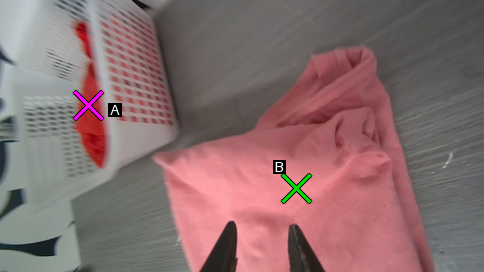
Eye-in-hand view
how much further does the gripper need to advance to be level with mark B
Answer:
The axial distance from the jaws to mark B is 58 millimetres.
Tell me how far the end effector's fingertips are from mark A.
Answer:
Right now, mark A is 376 millimetres from the gripper tips.
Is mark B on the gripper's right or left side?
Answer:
Relative to my fingers, mark B is on my right.
